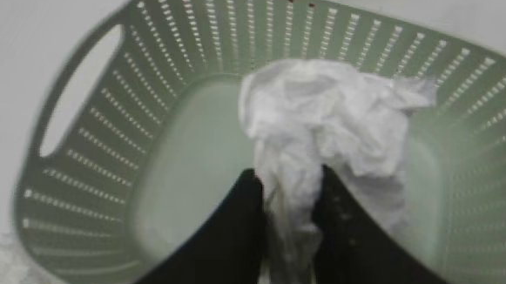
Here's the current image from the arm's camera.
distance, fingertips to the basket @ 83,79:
21.2 cm
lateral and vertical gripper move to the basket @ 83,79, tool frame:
13.2 cm to the left, 2.5 cm down
